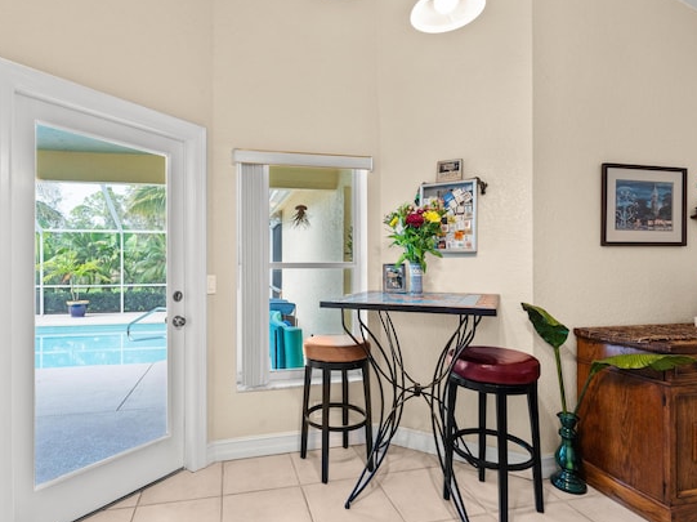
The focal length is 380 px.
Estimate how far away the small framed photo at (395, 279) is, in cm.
264.6
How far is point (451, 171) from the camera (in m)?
2.564
